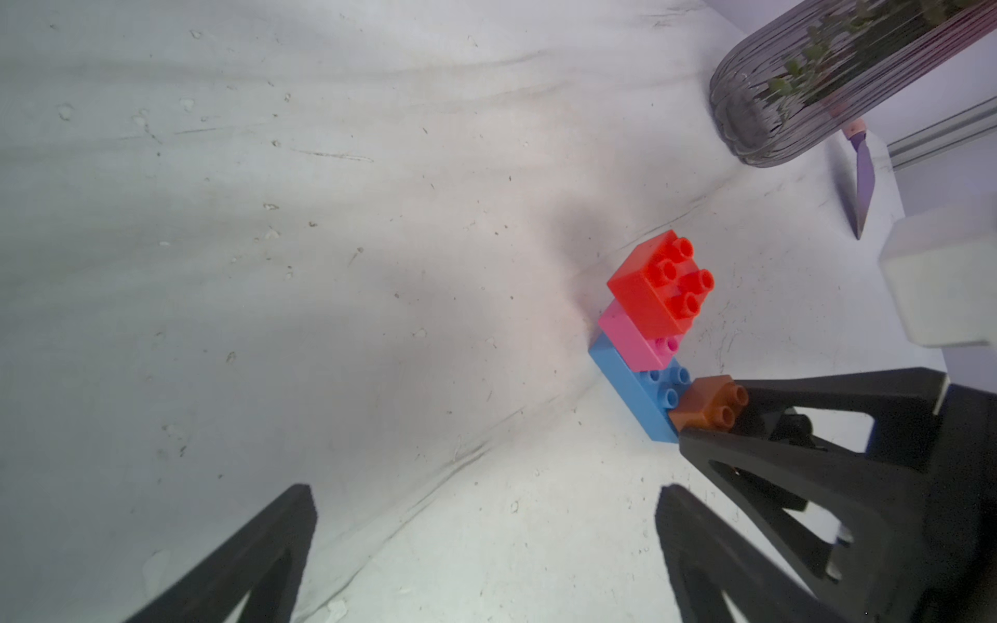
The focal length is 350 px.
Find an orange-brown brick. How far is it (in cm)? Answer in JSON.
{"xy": [714, 398], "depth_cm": 17.1}
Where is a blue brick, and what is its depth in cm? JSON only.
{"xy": [652, 390], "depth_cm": 18.2}
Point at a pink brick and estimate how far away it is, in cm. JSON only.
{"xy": [645, 355], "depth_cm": 16.3}
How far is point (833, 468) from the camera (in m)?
0.122
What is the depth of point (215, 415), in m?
0.118
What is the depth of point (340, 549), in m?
0.125
